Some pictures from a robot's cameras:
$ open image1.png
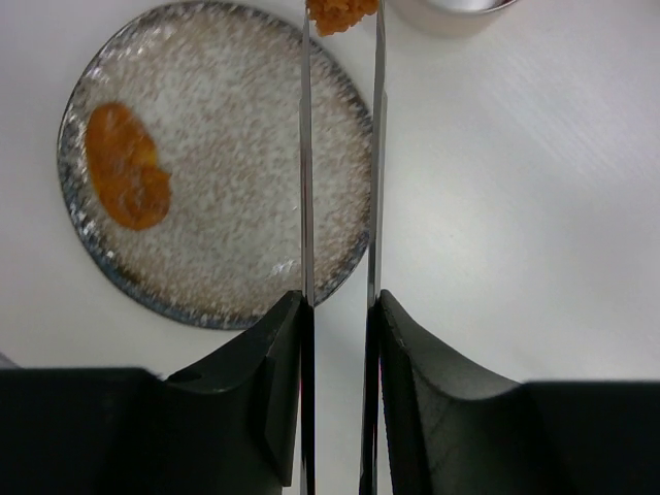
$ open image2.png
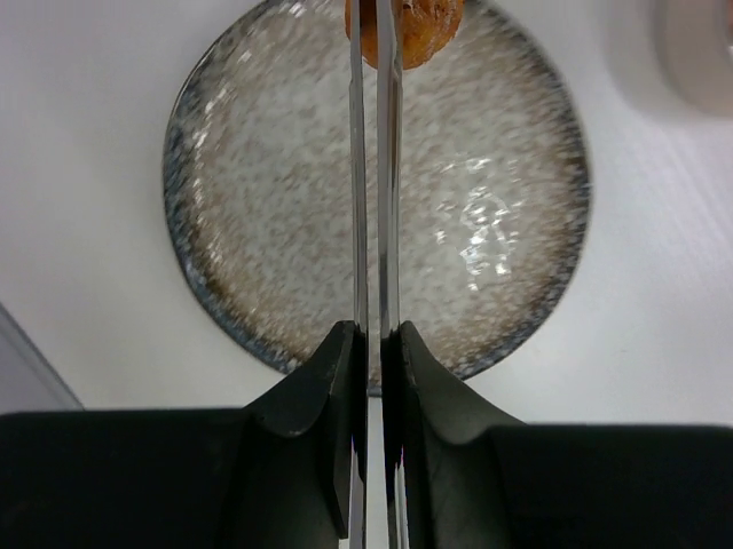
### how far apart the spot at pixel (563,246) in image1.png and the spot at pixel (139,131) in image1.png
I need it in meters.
0.378m

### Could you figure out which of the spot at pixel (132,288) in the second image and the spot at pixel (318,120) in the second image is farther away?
The spot at pixel (132,288) in the second image

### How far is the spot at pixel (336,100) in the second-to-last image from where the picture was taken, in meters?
0.321m

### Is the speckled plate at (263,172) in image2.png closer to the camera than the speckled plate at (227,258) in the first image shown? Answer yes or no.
Yes

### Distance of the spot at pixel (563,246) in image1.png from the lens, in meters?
0.351m

